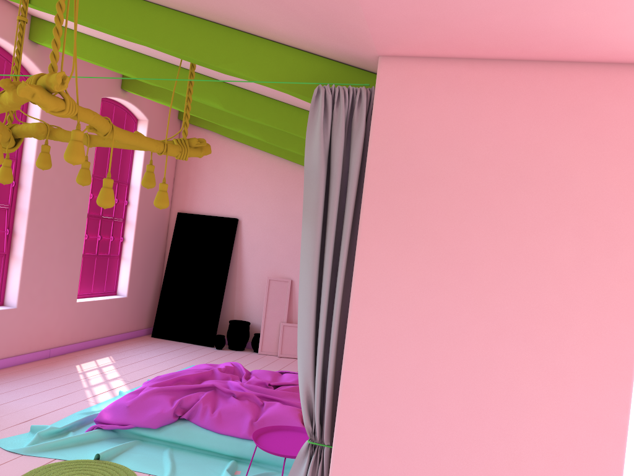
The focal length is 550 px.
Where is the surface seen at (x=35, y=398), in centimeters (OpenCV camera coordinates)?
(-286, 156, 559)

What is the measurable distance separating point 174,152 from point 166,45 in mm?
701

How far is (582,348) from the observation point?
269 centimetres

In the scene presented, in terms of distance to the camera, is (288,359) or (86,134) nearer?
(86,134)

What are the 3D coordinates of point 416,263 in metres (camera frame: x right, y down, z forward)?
(0.52, 0.10, 2.89)

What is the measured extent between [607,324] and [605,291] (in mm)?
159

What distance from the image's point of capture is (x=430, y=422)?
9.35ft

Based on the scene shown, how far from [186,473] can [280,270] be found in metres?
5.31

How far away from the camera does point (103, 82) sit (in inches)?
304

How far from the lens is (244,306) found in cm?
951

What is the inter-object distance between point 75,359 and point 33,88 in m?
5.71

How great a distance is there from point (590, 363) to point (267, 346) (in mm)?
6871

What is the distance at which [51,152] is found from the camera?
6.89 meters

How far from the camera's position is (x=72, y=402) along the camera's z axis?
5.59 m

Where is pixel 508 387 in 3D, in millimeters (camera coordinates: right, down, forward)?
(962, 721, 2766)

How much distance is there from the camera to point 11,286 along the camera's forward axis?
6662 mm

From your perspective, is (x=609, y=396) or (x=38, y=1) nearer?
(x=609, y=396)

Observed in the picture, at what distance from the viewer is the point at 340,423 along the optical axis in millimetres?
2962

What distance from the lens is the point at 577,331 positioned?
8.86 feet

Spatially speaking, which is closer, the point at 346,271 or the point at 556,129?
the point at 556,129

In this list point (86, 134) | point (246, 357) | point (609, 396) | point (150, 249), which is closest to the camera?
point (609, 396)

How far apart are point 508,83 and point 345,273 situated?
4.40 feet

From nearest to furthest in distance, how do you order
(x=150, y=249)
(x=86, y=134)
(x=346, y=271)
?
(x=346, y=271) < (x=86, y=134) < (x=150, y=249)
